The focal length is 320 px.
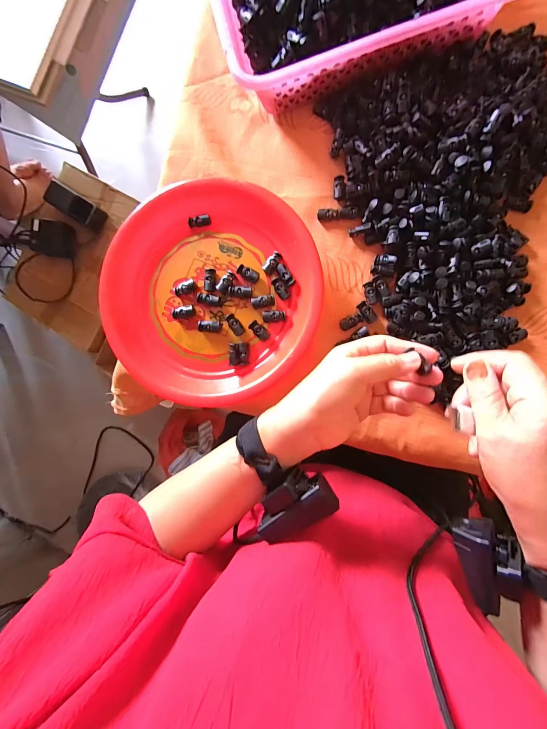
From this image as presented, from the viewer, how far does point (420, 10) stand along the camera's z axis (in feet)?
1.057

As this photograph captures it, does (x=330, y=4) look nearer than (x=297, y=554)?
No

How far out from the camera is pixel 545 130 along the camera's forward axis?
341mm

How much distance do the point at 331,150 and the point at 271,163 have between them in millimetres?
76

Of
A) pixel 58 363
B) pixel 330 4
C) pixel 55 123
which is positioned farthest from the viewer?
pixel 58 363

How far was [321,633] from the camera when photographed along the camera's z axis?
204 millimetres

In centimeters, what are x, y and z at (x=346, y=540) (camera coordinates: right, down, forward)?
(7.1, 17.0, 30.8)

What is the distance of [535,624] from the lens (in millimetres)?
264

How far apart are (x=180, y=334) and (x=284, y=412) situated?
7.46 inches

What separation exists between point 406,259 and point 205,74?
1.183ft

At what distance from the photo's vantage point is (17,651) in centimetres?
17.9

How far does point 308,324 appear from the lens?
14.00 inches

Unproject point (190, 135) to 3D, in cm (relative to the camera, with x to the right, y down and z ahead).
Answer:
(-10.8, -29.7, 41.3)

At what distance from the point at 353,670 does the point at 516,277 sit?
388mm

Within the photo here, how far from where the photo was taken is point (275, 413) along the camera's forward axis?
27.9cm

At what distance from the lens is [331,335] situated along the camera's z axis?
1.235 feet

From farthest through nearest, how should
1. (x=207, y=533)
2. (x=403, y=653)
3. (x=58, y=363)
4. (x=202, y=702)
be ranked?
(x=58, y=363)
(x=207, y=533)
(x=403, y=653)
(x=202, y=702)

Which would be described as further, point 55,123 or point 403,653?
point 55,123

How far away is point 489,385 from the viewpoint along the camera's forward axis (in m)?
0.251

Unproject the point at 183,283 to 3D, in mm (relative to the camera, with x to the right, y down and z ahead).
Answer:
(-108, -97, 383)

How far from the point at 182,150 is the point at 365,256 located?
27.8cm

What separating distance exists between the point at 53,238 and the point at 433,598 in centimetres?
101.1

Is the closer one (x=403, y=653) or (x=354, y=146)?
(x=403, y=653)
